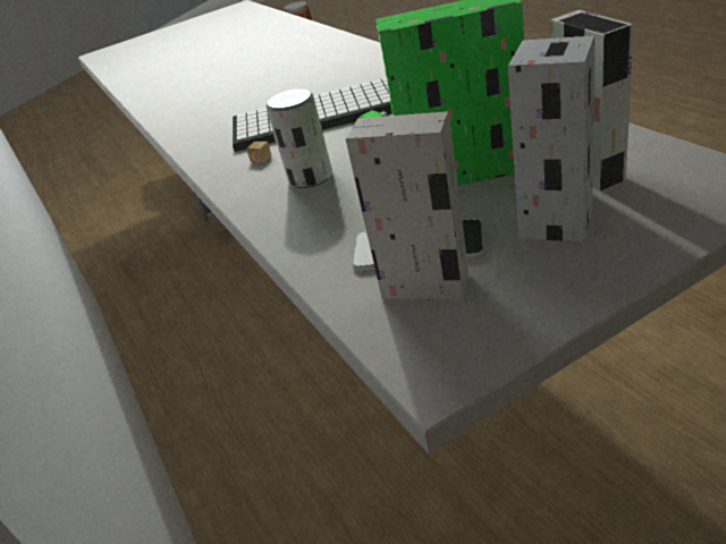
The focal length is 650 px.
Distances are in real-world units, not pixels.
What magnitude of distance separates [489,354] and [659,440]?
90.7 centimetres

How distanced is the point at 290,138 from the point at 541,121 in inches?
14.26

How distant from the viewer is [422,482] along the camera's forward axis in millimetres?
1339

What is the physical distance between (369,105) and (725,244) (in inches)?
23.63

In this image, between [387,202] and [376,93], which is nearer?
[387,202]

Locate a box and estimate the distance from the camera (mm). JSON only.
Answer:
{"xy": [458, 76], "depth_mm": 756}

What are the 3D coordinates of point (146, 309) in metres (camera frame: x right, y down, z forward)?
(-0.676, 0.119, 2.030)

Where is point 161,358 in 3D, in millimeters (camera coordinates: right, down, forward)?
(-566, 244, 1824)

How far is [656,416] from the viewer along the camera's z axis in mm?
1356

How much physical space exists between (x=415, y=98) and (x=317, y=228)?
0.659 feet

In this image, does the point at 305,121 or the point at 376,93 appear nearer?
the point at 305,121

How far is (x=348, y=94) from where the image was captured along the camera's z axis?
112.9cm

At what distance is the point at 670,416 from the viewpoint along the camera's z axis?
134.9 centimetres

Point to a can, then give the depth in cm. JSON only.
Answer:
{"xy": [300, 137], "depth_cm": 86.7}

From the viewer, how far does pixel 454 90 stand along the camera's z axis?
76.5 centimetres

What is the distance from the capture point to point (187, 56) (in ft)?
5.215

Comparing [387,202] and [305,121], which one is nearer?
[387,202]

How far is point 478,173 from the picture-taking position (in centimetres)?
83.2

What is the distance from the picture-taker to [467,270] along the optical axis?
0.683 metres
